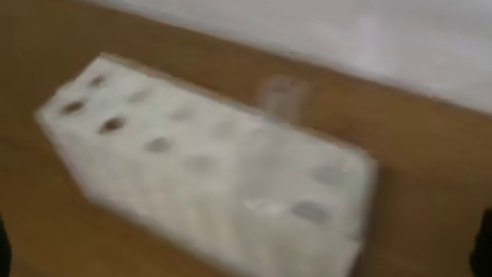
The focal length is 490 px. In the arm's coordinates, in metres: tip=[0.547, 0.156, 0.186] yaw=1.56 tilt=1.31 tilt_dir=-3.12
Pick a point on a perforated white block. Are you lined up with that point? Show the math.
Perforated white block: pixel (240, 185)
Spot straight below the gripper: below the image
Offset right in the image ≈ -0.012 m
Offset up in the image ≈ 0.089 m
Image right, in the arm's axes = (cos(yaw), sin(yaw)) = (cos(1.56), sin(1.56)) = (0.011, 1.000)
Image up, in the arm's axes = (-sin(yaw), cos(yaw)) = (-1.000, 0.011)
Move = offset right × image right + offset up × image up = -0.012 × (0.011, 1.000) + 0.089 × (-1.000, 0.011) = (-0.089, -0.011) m
Target = tip + move = (0.547, 0.156) + (-0.089, -0.011) = (0.458, 0.145) m
Length of the move = √((-0.089)² + (-0.011)²) = 0.090 m
Lined up (within 0.02 m)? 0.090 ≥ 0.02, so no
